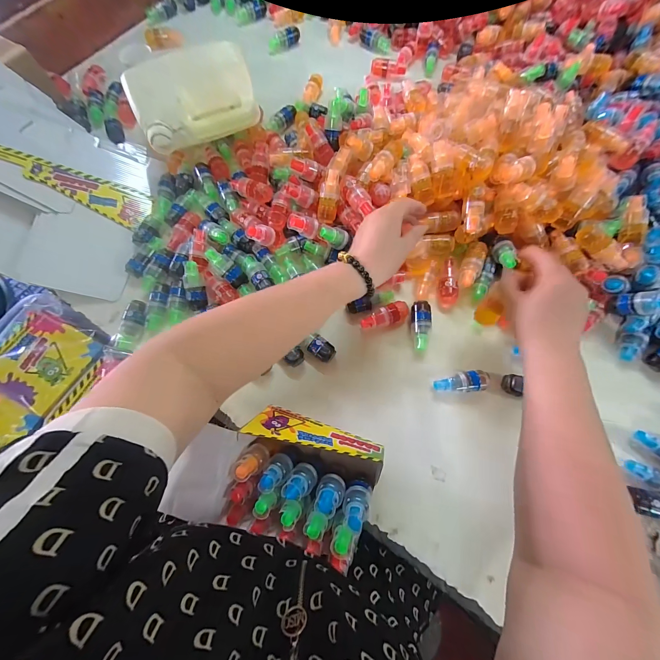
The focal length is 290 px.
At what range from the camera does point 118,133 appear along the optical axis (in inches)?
22.56

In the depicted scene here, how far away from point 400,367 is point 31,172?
0.667 m

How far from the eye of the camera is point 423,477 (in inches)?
15.56

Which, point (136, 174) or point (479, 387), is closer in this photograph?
point (479, 387)

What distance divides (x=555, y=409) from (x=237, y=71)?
0.622 m

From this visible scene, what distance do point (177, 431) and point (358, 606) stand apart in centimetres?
21.0

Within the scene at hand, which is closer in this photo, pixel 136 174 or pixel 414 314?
pixel 414 314

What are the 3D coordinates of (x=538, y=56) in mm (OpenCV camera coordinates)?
(438, -576, 610)

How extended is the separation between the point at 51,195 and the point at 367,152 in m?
0.526

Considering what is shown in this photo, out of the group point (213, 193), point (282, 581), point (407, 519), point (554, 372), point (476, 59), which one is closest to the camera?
point (282, 581)

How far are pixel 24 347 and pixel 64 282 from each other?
0.117 meters

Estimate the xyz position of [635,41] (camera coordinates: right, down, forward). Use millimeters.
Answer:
(611, -578, 581)

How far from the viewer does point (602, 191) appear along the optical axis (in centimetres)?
42.8

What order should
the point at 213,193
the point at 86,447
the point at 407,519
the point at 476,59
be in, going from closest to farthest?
1. the point at 86,447
2. the point at 407,519
3. the point at 213,193
4. the point at 476,59

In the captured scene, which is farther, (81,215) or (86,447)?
(81,215)

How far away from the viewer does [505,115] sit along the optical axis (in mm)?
455

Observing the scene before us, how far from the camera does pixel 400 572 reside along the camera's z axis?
15.38 inches

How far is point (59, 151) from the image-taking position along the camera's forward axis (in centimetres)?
48.9

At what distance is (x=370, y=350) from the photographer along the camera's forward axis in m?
0.452

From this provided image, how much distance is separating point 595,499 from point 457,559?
20.5 centimetres

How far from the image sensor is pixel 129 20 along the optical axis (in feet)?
2.255

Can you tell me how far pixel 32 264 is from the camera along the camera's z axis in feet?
1.488

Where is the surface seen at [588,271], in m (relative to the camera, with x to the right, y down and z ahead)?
(0.382, -0.086, 0.429)
